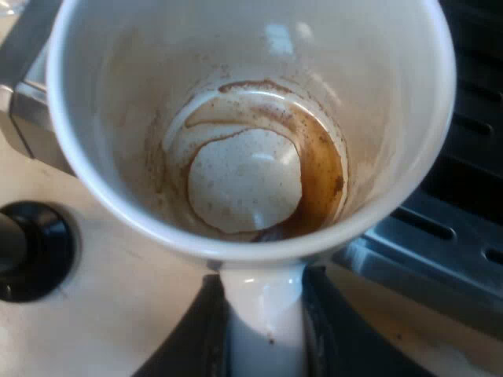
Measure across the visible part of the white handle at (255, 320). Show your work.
Actual size ≈ 1.5 cm
Edge pixels: (229, 321), (303, 319)
Size in pixels = √((303 − 229)² + (321 − 319)²) = 74 px
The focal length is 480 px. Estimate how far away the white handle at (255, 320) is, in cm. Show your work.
Distance from the camera = focal length × actual size ÷ size in pixels = 480 × 1.5 ÷ 74 = 9.7 cm
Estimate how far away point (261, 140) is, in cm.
16.2
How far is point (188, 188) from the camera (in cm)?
15.9
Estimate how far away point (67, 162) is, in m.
0.228
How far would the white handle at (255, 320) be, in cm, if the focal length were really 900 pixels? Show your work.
Distance from the camera = focal length × actual size ÷ size in pixels = 900 × 1.5 ÷ 74 = 18.2 cm
